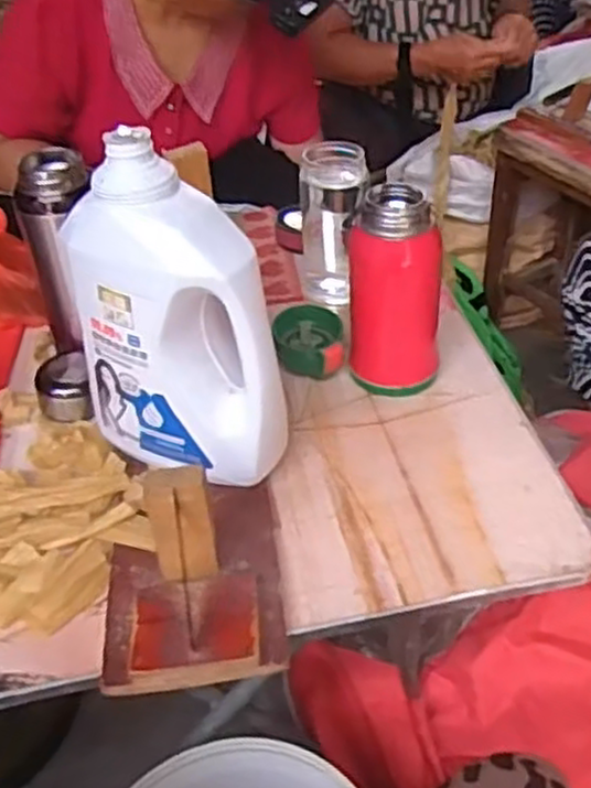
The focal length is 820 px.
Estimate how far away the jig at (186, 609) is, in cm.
55.2
